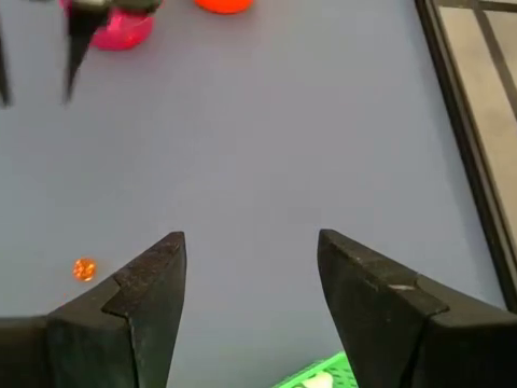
Prompt: Is the tool tip left of the pink bowl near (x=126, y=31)? Write 1 for yes and 0 for no.
Response: 0

Prompt: Moving forward 25 cm along where it's aimed, does the hand stay short of the pink bowl? Write 1 for yes and 0 for no.
Response: 1

Prompt: Shift the hand to face the orange bead near (x=85, y=264): how much over and up or down?
Response: left: 14.1 cm, down: 13.6 cm

